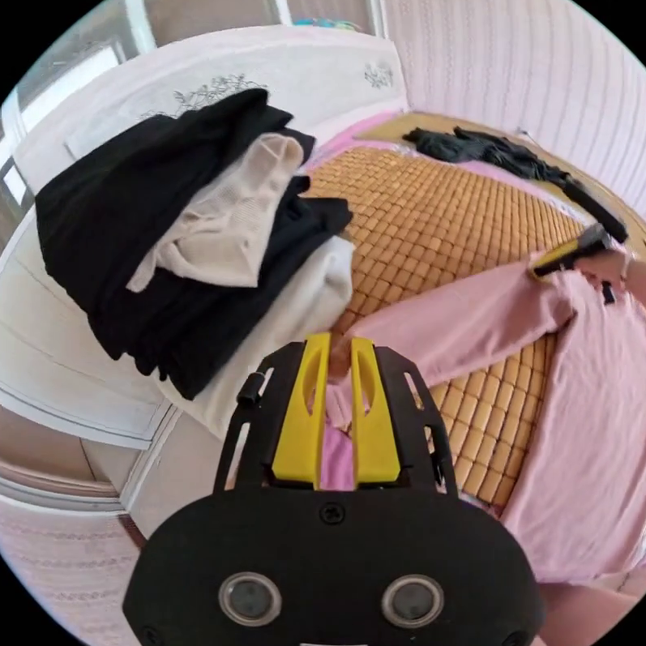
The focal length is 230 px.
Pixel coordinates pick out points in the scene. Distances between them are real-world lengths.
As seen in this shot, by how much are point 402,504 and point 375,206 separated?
2.396 feet

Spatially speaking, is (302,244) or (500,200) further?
(500,200)

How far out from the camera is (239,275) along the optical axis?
261mm

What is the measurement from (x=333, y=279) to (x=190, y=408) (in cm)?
29.0

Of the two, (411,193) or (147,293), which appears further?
(411,193)

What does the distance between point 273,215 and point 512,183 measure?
3.510 feet

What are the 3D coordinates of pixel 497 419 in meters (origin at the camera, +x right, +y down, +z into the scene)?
(0.310, 0.171, 0.310)

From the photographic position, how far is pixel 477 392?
13.44 inches

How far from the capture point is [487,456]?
28.5cm

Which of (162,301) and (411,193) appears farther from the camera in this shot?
(411,193)

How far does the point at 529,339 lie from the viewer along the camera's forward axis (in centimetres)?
34.6

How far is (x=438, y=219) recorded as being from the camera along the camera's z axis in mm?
579

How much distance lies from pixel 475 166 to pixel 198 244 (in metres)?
1.149

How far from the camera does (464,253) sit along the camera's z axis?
0.502 meters

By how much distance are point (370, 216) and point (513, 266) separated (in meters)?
0.416

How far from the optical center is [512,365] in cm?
34.7

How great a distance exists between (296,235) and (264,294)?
0.103 m

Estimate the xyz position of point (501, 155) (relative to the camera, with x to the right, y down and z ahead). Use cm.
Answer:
(82.5, -82.9, 70.5)

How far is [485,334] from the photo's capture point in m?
0.378

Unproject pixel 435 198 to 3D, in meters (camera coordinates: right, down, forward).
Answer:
(0.359, -0.413, 0.631)

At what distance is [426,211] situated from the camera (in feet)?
1.976

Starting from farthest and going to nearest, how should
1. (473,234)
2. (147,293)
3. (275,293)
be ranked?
(473,234)
(275,293)
(147,293)

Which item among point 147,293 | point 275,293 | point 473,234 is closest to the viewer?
point 147,293
